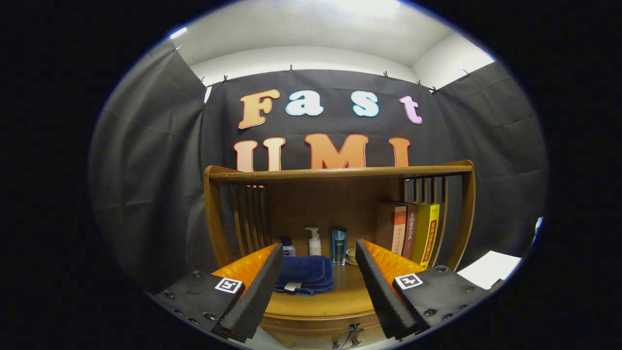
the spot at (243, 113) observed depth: 87 cm
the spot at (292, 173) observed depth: 23 cm
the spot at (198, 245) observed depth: 67 cm
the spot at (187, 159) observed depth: 73 cm
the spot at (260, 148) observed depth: 86 cm
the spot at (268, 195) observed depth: 58 cm
